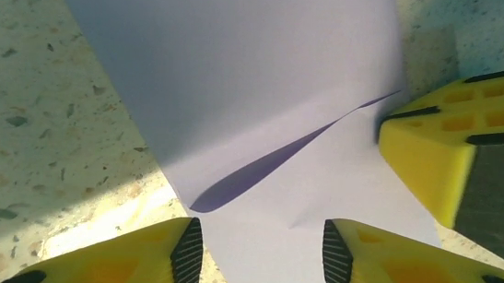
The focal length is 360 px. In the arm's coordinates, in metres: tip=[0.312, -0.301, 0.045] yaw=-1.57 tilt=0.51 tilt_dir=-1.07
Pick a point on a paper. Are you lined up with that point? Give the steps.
Paper: pixel (233, 7)
Spot straight below the gripper: (219, 183)
Error right in the image ≈ 0.006 m
Error up in the image ≈ 0.058 m
Image right, in the arm's axes = (cos(yaw), sin(yaw)) = (cos(-1.57), sin(-1.57)) = (0.001, -1.000)
Image up, in the arm's axes = (-sin(yaw), cos(yaw)) = (1.000, 0.001)
Move = error right × image right + error up × image up = 0.006 × (0.001, -1.000) + 0.058 × (1.000, 0.001) = (0.058, -0.006) m
New position = tip + move = (0.312, -0.301) + (0.058, -0.006) = (0.370, -0.307) m
Length of the move = √(0.058² + (-0.006)²) = 0.058 m
Lined up (within 0.02 m)? 0.058 ≥ 0.02, so no
